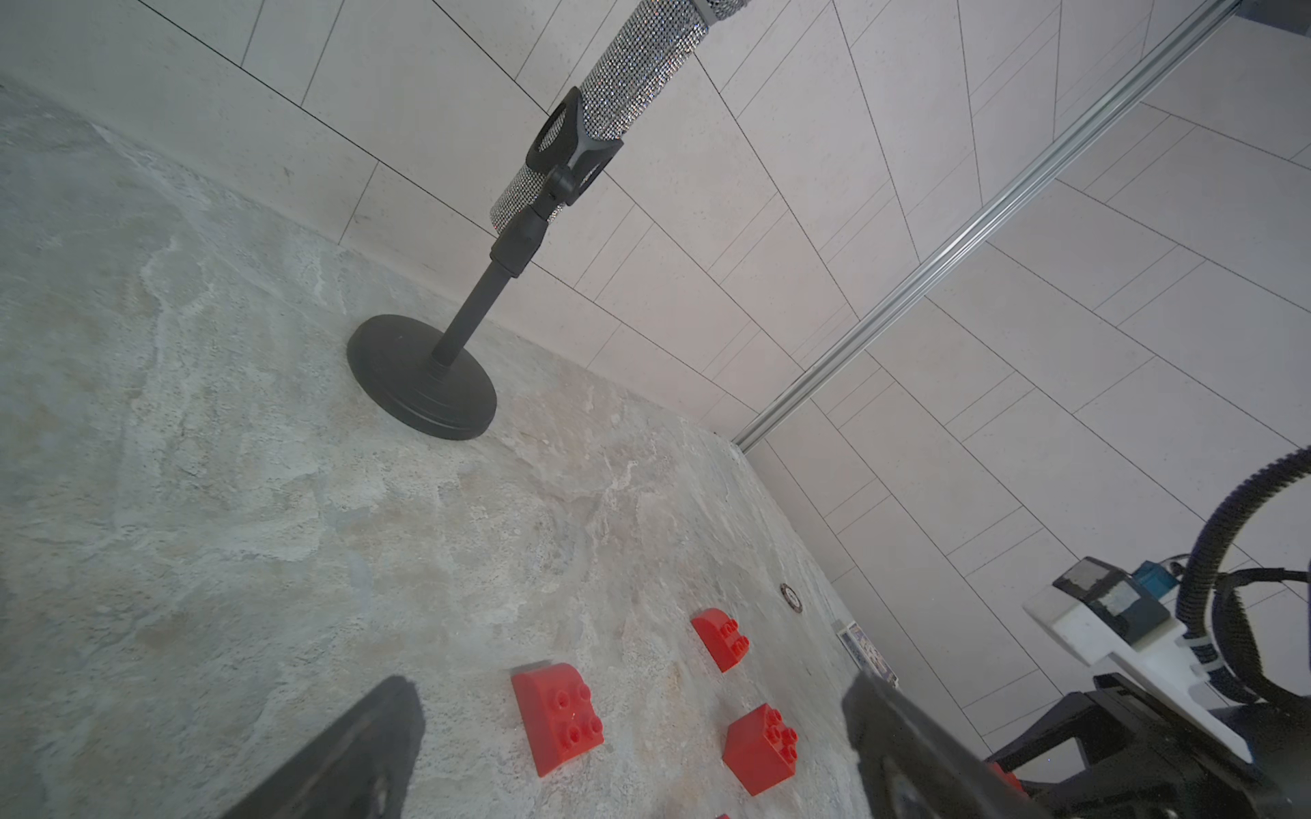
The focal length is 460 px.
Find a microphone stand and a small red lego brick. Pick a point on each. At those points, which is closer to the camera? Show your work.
Microphone stand: at (416, 370), depth ≈ 32.0 cm
Small red lego brick: at (562, 723), depth ≈ 22.3 cm
Comparison: 22.3 < 32.0
Closer: small red lego brick
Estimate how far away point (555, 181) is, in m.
0.278
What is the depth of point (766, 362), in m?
0.795
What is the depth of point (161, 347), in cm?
22.0
